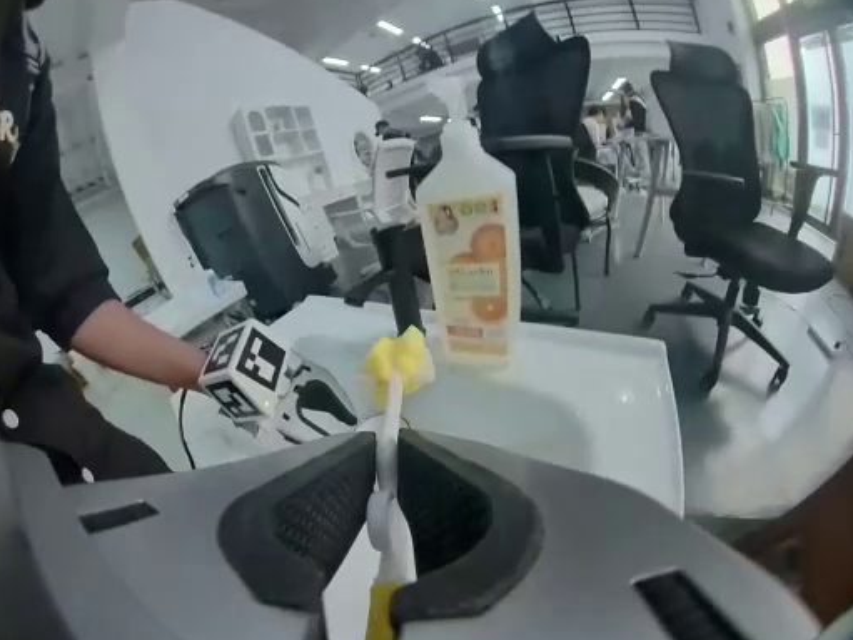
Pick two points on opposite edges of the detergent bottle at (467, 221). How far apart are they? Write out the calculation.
True span ≈ 9.4 cm
Edges: (421, 225), (516, 218)
Span in the image = √((516 - 421)² + (225 - 218)²) = 95 px
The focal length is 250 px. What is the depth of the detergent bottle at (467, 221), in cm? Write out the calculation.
Depth = focal length · true span / span in the image = 250 · 9.4 / 95 = 24.7 cm
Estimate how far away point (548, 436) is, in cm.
24.7
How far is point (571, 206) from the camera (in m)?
0.63
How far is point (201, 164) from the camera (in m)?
1.85
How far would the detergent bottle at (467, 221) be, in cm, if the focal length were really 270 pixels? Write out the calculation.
Depth = focal length · true span / span in the image = 270 · 9.4 / 95 = 26.7 cm
